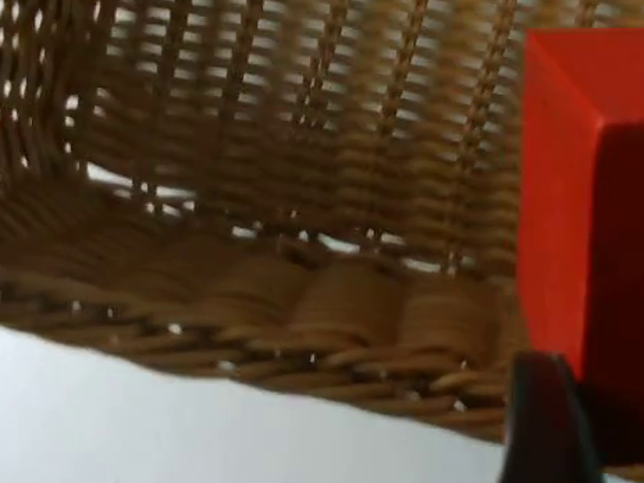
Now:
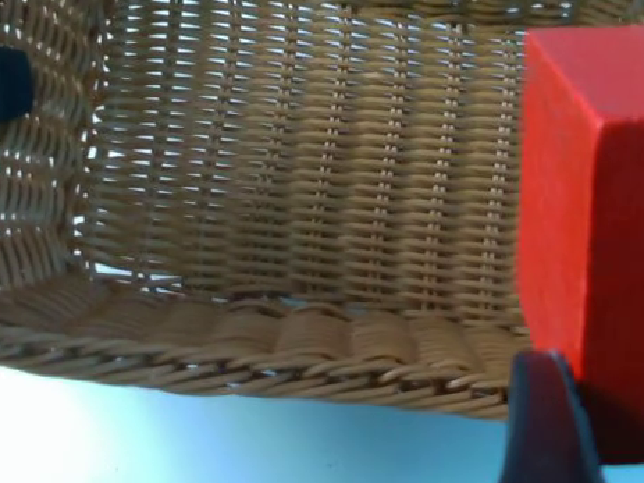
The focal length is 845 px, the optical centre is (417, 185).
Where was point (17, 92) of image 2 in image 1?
moved
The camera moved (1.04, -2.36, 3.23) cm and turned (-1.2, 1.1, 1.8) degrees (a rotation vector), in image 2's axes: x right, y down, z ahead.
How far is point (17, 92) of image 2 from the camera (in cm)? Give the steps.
In image 1: it moved, so can't triangulate
Depth by eye: about 29.5 cm
